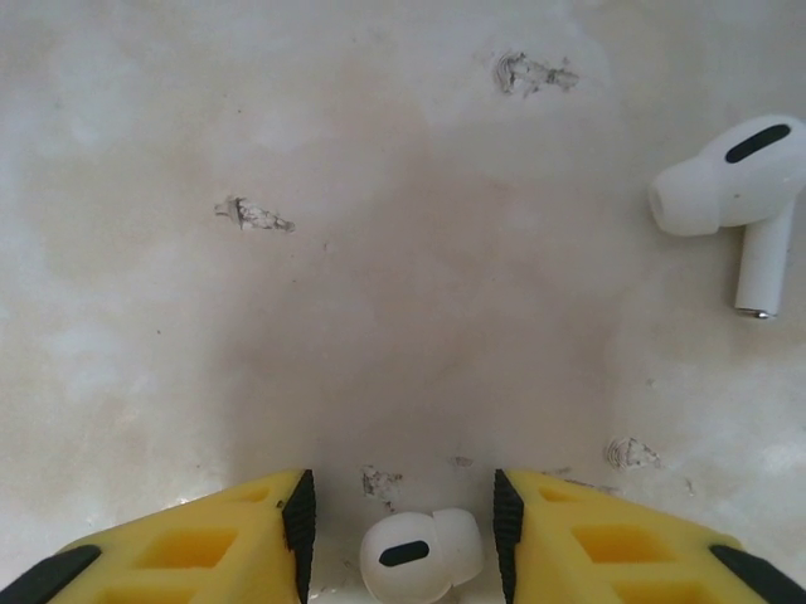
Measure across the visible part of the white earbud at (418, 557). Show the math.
True span ≈ 2.3 cm
Endpoints: (360, 562), (483, 553)
Span in the image = √((483 - 360)² + (562 - 553)²) = 123 px
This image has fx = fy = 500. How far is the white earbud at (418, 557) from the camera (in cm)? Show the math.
Depth = focal length · true span / span in the image = 500 · 2.3 / 123 = 9.3 cm
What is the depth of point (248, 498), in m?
0.08
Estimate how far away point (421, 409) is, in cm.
9.1
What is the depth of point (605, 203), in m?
0.09
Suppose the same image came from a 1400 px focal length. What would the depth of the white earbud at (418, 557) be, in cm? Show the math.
Depth = focal length · true span / span in the image = 1400 · 2.3 / 123 = 26.2 cm
